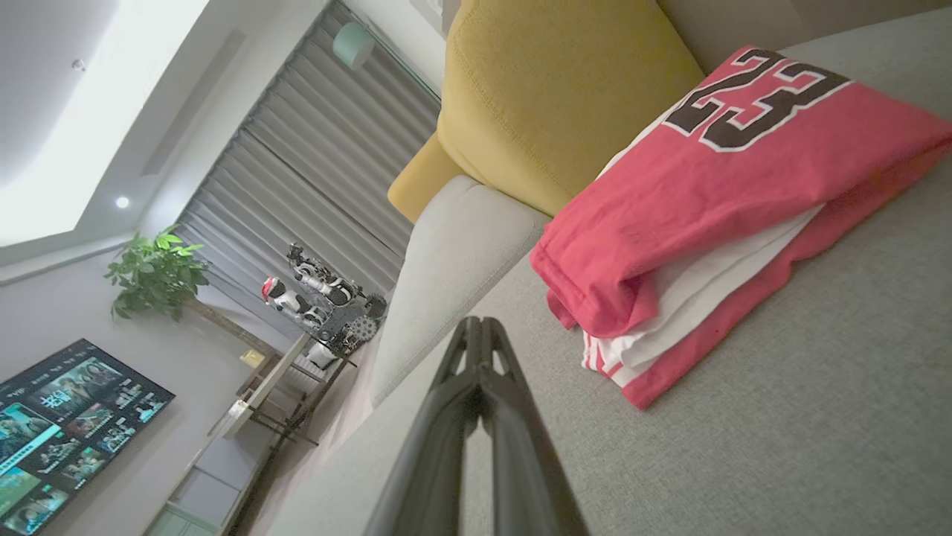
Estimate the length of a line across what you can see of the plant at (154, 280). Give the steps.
Real size: about 76.0 cm
Edges: (121, 317), (187, 244)
Size in pixels = sqrt((187 - 121)^2 + (317 - 244)^2) = 98 px
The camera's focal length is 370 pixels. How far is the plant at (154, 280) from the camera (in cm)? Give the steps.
Distance from the camera = focal length * real size / size in pixels = 370 * 76.0 / 98 = 286.9 cm
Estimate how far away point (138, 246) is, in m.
2.896
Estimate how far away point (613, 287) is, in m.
0.213
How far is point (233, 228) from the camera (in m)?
3.663
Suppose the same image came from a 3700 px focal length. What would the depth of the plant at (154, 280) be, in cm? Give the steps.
Distance from the camera = focal length * real size / size in pixels = 3700 * 76.0 / 98 = 2869.4 cm
